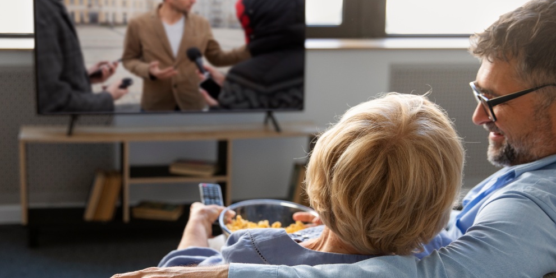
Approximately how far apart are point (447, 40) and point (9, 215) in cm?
275

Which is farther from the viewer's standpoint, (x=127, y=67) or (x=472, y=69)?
(x=472, y=69)

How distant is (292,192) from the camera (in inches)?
144

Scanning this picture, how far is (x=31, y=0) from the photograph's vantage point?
3.50 meters

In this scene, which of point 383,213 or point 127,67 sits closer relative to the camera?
point 383,213

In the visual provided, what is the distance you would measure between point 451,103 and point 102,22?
205cm

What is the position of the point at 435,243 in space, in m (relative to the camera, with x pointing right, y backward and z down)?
(0.31, -1.33, 0.21)

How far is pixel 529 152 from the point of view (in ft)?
4.87

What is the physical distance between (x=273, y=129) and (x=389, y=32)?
1124 millimetres

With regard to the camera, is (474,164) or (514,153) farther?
(474,164)

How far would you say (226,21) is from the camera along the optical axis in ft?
10.9

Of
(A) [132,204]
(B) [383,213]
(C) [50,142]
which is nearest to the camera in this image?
(B) [383,213]

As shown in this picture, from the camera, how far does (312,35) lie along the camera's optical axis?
401cm

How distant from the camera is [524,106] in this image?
4.80 feet

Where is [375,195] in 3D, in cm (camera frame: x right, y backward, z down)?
(15, -104, 9)

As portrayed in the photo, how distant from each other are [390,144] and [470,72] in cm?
314

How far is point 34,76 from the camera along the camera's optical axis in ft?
11.1

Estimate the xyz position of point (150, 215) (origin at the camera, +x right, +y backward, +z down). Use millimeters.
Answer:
(-649, -3387, 388)

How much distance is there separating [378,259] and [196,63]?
2.44 m

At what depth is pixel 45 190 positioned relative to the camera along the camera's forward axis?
11.7ft

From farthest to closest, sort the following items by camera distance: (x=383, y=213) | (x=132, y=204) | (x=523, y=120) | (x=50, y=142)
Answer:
(x=132, y=204), (x=50, y=142), (x=523, y=120), (x=383, y=213)

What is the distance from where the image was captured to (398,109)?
1.08 meters

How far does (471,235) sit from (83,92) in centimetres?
244
